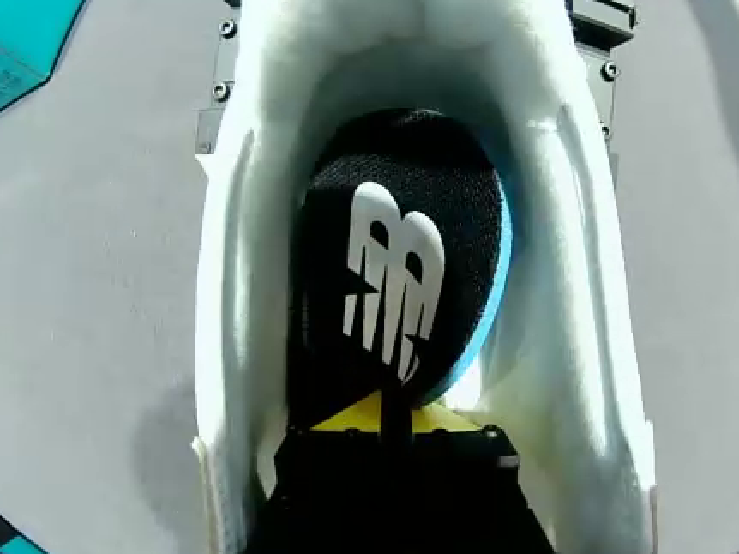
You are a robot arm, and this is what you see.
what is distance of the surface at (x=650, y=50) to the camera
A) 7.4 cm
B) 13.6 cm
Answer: B
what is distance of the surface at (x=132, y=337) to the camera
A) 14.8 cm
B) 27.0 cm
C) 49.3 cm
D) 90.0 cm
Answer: A
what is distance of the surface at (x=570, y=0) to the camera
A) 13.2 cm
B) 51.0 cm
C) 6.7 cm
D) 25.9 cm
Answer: C
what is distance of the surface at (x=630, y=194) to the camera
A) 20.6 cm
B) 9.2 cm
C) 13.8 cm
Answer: C
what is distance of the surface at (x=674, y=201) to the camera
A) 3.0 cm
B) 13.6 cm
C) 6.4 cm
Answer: B
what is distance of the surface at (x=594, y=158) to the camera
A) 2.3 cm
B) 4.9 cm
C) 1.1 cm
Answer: B
